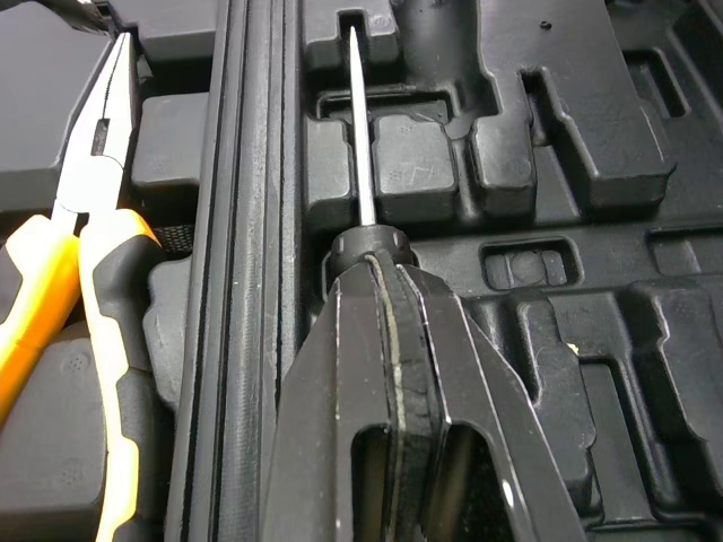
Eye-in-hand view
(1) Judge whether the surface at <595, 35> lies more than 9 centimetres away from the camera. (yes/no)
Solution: Yes.
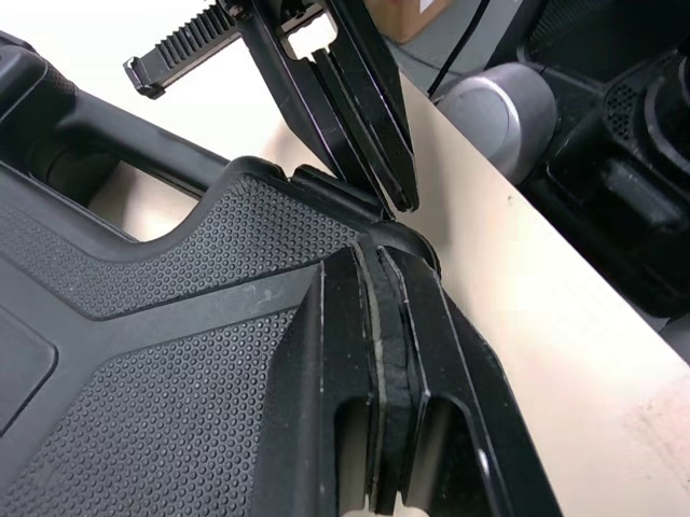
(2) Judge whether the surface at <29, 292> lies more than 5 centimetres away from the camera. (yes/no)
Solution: Yes.
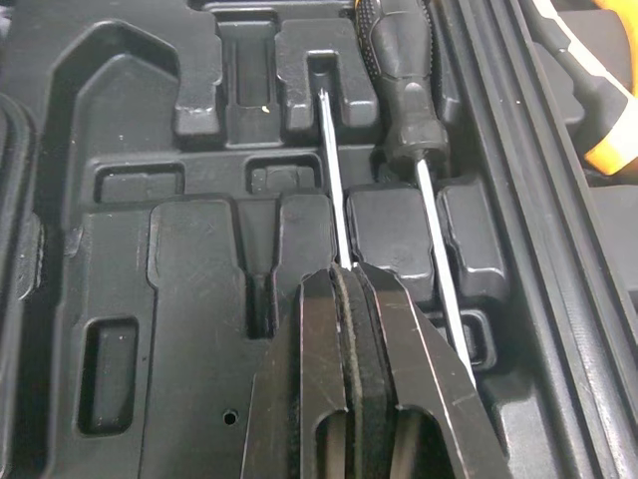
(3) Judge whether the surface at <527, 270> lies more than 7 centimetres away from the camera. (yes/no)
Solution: Yes.
